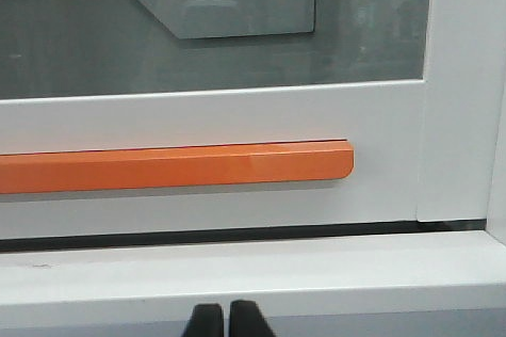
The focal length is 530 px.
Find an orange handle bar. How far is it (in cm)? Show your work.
Location: (115, 169)
Edge pixels: (116, 150), (118, 189)
Apparent size = sqrt((118 - 116)^2 + (189 - 150)^2) = 39 px
Actual size ≈ 2.9 cm
Depth = focal length * actual size / apparent size = 530 * 2.9 / 39 = 39.4 cm
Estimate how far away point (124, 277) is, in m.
0.377
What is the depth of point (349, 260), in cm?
39.2
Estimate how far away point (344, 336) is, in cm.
38.0
